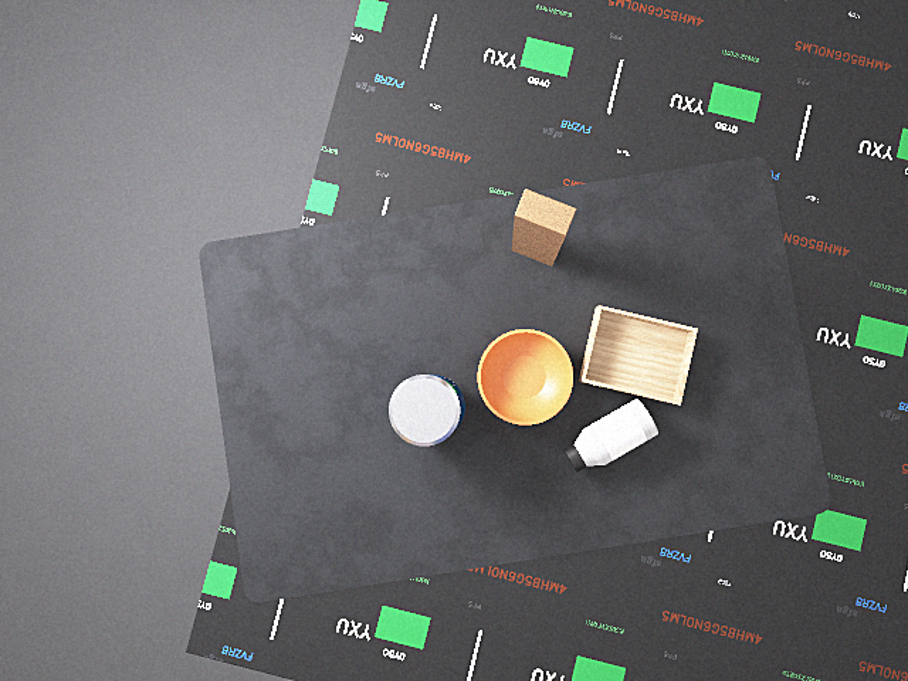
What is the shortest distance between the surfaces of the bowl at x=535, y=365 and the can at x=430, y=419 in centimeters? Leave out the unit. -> 2.1
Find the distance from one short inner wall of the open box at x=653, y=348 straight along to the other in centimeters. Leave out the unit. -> 10.9
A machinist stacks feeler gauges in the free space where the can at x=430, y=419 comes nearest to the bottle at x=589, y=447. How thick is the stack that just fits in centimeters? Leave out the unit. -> 12.1
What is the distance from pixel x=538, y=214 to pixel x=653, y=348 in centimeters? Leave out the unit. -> 25.8
